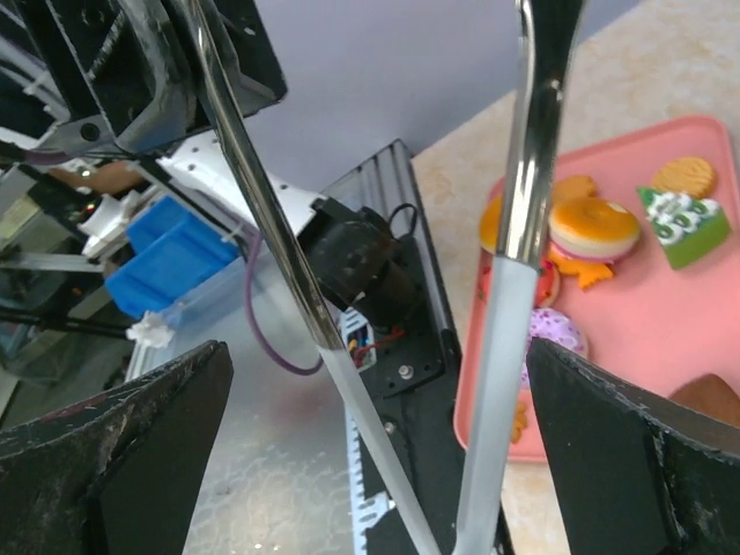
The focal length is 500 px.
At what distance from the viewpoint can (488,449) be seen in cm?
18.0

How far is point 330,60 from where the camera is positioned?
660 millimetres

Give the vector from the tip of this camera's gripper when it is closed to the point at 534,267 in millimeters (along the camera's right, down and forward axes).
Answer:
(52, -25, 16)

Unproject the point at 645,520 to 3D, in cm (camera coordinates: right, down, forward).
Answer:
(4.6, 4.1, 8.1)

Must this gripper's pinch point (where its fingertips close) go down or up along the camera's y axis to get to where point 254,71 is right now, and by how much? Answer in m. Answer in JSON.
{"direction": "up", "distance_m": 0.092}

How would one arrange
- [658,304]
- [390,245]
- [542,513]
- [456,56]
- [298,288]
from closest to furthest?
[298,288] → [542,513] → [658,304] → [390,245] → [456,56]

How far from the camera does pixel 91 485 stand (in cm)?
8.1

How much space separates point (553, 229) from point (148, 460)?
0.367m

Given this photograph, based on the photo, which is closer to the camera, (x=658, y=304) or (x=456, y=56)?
(x=658, y=304)

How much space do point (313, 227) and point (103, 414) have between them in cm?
36.1

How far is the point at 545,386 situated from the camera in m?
0.133

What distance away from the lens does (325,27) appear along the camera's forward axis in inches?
24.81

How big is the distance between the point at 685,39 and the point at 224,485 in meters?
0.678

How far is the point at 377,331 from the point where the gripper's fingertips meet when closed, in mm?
379

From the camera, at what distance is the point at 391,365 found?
0.493 m

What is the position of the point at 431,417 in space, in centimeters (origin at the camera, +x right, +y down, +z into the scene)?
(5.5, 12.4, 43.8)

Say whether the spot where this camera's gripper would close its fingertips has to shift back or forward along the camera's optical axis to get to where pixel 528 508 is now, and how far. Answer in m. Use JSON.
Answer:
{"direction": "forward", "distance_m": 0.201}

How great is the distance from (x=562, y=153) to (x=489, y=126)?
0.437 ft

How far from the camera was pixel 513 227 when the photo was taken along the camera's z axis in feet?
0.534

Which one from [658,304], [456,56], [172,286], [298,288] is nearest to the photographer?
[298,288]

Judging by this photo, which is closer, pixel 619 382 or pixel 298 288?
pixel 619 382

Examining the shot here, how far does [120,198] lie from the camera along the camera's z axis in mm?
1211

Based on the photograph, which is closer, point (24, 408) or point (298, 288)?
point (298, 288)

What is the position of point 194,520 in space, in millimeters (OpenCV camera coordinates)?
(-192, 267, 552)

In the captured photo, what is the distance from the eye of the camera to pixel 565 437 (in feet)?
0.384

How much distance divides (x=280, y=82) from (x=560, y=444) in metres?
0.148

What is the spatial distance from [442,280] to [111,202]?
96.9cm
